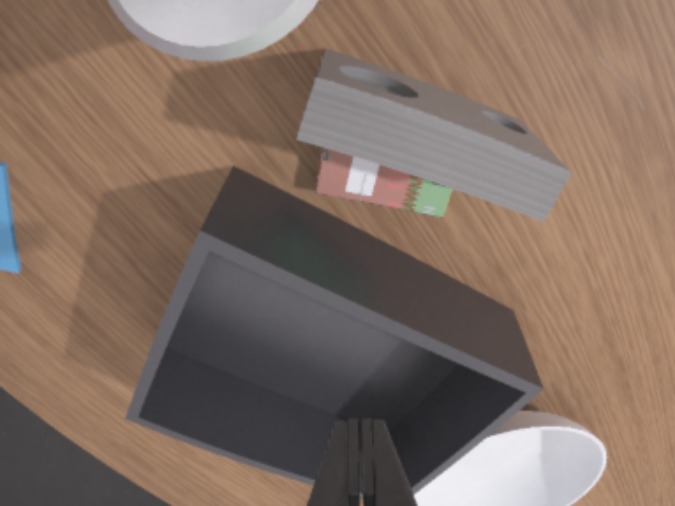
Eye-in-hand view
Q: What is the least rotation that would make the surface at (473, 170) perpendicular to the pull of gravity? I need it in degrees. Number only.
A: 0
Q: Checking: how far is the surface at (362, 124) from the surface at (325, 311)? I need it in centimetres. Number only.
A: 14.8
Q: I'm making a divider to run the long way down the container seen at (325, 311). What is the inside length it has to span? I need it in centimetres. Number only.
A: 17.9
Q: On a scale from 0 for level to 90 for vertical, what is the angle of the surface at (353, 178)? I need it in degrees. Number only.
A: 0
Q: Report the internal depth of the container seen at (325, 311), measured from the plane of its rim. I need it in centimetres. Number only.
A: 6.2
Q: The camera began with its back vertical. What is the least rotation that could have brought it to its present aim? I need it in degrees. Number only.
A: 58
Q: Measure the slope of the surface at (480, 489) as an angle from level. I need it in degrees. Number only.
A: 40
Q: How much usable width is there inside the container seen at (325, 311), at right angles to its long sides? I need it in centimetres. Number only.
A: 13.1
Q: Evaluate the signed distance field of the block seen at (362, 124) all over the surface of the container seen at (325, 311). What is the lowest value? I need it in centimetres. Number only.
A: 5.3
